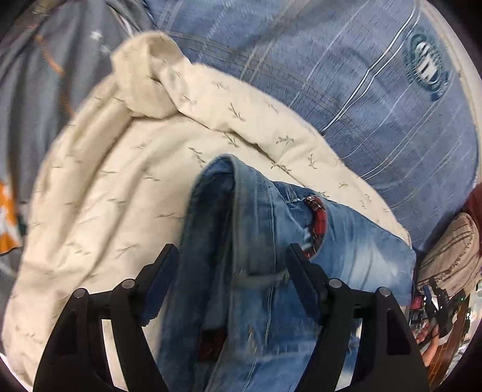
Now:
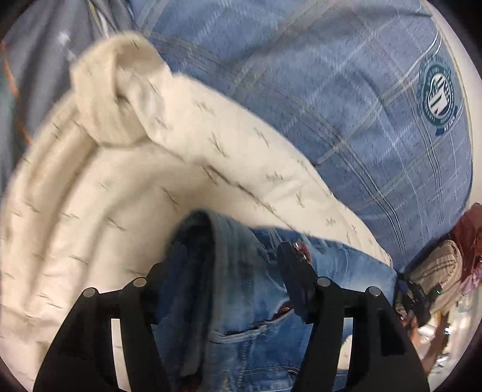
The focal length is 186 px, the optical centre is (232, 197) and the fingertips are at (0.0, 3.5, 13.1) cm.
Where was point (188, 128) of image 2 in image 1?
[210, 102]
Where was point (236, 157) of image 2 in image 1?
[252, 121]
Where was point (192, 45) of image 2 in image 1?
[206, 39]
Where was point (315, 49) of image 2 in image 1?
[306, 32]
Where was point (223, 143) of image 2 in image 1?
[240, 112]
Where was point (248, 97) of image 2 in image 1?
[256, 77]
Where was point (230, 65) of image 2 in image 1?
[239, 53]
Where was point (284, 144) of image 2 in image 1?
[292, 114]
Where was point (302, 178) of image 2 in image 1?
[311, 141]
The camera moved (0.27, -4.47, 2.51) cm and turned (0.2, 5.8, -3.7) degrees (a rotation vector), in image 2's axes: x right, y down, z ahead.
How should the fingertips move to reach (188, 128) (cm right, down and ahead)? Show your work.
Match in image 1: (210, 102)
Lens distortion: too large to triangulate
Depth by eye ~ 15.8 cm
Right of the camera ~ -4.0 cm
Down from the camera ~ -6.3 cm
From the fingertips = (right, down, depth) - fingertips = (-4.0, -6.3, 15.8) - (0.0, 3.5, 13.1) = (-4.0, -9.8, 2.7) cm
Would the fingertips close on that exact spot? no
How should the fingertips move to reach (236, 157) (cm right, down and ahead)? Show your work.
Match in image 1: (252, 121)
Lens distortion: too large to triangulate
Depth by eye ~ 18.4 cm
Right of the camera = (x - centre x) * depth / focal length = (236 - 232) * 18.4 / 186 = 0.4 cm
Down from the camera = (y - centre y) * depth / focal length = (157 - 197) * 18.4 / 186 = -4.0 cm
From the fingertips = (right, down, depth) - fingertips = (0.4, -4.0, 18.4) - (0.0, 3.5, 13.1) = (0.4, -7.5, 5.3) cm
Would the fingertips close on that exact spot? no
